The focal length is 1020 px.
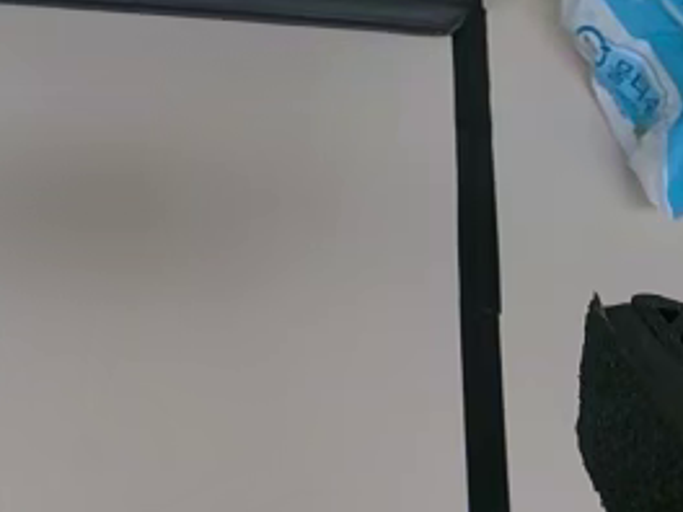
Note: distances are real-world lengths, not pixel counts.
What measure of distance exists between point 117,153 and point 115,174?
1.2cm

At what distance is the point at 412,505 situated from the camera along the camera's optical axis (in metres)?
0.432

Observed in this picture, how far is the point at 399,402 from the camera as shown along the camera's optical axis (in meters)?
0.451

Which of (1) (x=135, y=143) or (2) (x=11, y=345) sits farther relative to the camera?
(1) (x=135, y=143)

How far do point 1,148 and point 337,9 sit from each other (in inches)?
7.18

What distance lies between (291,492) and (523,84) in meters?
0.245

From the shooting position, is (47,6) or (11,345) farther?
(47,6)

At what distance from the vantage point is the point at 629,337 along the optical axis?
0.340 feet

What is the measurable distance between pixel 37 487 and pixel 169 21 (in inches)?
9.67

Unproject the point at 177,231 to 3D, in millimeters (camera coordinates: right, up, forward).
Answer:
(-77, 11, 475)

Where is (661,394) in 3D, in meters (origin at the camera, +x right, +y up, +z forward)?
(0.029, -0.013, 0.094)

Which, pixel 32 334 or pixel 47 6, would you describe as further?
pixel 47 6

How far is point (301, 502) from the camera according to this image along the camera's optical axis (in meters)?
0.427

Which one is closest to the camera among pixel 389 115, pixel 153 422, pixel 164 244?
pixel 153 422

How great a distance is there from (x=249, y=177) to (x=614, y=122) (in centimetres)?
18.9

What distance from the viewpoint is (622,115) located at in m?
0.519

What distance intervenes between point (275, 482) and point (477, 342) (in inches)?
4.42

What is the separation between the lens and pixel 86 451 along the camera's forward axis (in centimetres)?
42.7

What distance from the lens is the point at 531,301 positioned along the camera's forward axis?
47.9cm

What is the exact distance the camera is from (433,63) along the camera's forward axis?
531 millimetres

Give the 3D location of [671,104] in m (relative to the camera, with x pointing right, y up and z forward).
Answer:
(0.154, 0.071, 0.482)

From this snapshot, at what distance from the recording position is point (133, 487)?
42.2cm

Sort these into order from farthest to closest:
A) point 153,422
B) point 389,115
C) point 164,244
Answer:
point 389,115, point 164,244, point 153,422
